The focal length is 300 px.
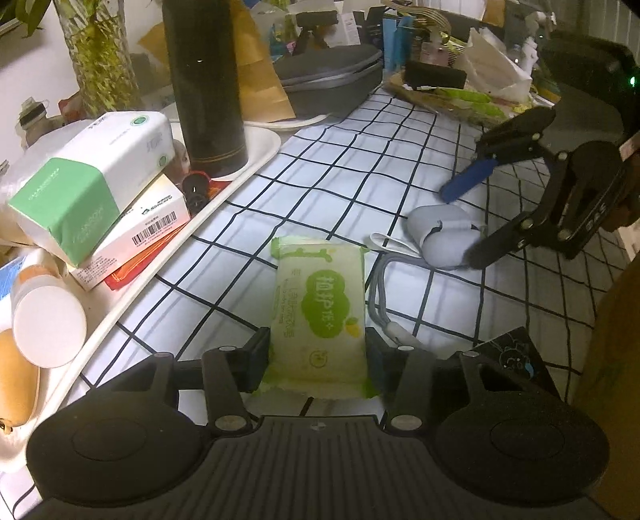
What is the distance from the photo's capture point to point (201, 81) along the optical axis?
0.685 ft

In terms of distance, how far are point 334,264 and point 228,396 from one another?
0.356 ft

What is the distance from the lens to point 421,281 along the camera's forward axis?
0.638 ft

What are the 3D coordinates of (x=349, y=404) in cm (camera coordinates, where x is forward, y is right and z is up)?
(13.9, 1.6, -7.0)

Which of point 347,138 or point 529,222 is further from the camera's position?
point 347,138

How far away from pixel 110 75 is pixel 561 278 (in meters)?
0.49

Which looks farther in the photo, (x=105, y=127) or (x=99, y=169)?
(x=105, y=127)

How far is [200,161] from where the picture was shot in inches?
10.54

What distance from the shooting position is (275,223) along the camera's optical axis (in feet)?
0.76

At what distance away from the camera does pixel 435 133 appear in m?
0.35

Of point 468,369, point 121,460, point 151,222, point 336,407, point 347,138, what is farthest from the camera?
point 347,138

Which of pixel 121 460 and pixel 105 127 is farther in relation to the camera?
pixel 105 127

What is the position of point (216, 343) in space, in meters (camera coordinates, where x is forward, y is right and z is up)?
(0.164, -0.059, -0.045)

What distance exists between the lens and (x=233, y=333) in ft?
0.55

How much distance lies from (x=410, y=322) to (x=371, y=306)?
2.6 cm

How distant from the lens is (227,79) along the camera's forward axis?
224 millimetres

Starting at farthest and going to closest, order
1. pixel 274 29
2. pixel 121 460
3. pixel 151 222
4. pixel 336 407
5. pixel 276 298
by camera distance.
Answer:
1. pixel 274 29
2. pixel 151 222
3. pixel 276 298
4. pixel 336 407
5. pixel 121 460

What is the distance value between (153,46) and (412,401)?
40.5 cm

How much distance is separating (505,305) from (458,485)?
17.6 centimetres

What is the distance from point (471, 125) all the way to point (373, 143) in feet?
0.65

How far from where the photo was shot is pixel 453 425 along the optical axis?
0.06 metres

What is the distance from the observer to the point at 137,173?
189 mm

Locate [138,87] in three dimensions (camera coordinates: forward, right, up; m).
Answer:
(0.250, -0.207, 0.207)
